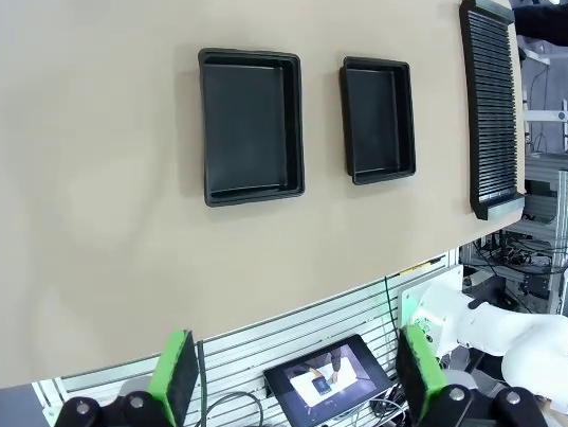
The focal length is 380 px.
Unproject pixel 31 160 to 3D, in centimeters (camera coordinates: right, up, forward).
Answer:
(-29.2, 6.1, 36.9)

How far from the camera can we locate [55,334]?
407 mm

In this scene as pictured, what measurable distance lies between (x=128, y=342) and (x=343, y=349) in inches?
19.55

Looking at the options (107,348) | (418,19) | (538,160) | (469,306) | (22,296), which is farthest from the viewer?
(538,160)

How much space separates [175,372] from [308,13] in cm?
52.5

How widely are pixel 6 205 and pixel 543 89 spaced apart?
3.512m

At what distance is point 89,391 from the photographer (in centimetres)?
56.0

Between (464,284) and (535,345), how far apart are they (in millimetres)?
1677

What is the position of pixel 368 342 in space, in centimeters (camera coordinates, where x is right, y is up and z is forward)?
(20.1, -30.9, 86.2)

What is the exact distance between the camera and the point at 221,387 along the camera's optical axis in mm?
695

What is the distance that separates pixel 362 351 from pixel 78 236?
63.7 centimetres

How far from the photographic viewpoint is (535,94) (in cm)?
252.3

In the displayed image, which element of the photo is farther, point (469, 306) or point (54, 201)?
point (469, 306)

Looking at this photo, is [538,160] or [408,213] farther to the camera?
[538,160]

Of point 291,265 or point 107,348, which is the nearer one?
point 107,348

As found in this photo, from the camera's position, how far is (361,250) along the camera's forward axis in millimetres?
622

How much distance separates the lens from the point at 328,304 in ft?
2.565

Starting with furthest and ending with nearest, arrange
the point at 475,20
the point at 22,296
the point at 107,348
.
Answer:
the point at 475,20, the point at 107,348, the point at 22,296

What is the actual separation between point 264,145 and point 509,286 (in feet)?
8.714

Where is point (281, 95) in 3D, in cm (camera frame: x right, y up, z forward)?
(-0.4, 16.1, 50.5)

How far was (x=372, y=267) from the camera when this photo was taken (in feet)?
2.107

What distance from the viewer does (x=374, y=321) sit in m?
0.859

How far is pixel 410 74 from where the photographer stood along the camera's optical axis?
2.025 feet
